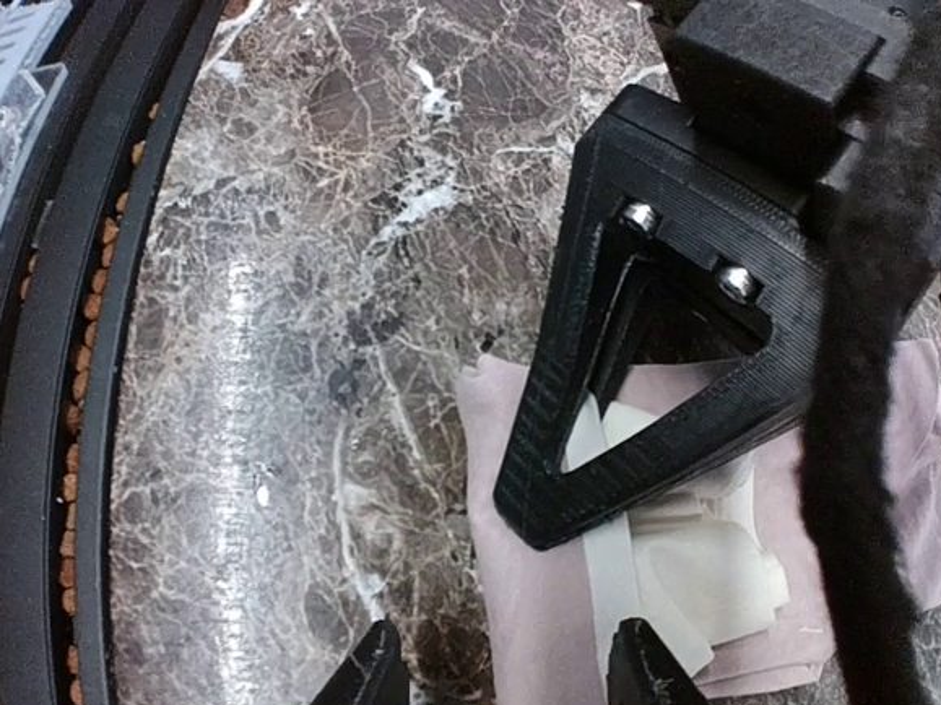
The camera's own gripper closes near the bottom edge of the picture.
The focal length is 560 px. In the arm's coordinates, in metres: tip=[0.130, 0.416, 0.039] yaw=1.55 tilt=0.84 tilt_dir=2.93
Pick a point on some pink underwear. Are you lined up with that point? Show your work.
Pink underwear: at (545, 650)
Spot straight below the gripper: (492, 664)
Error right in the picture: about 0.010 m
Error up in the picture: about 0.003 m
Picture right, in the arm's axes = (cos(yaw), sin(yaw)) = (cos(1.55), sin(1.55)) = (0.021, 1.000)
Picture up, in the arm's axes = (-sin(yaw), cos(yaw)) = (-1.000, 0.021)
Move = error right * picture right + error up * picture up = 0.010 * (0.021, 1.000) + 0.003 * (-1.000, 0.021) = (-0.003, 0.010) m
Target = tip + move = (0.130, 0.416) + (-0.003, 0.010) = (0.127, 0.426) m
Length of the move = sqrt((-0.003)^2 + 0.010^2) = 0.010 m
Lined up (within 0.02 m)? 0.010 < 0.02, so yes
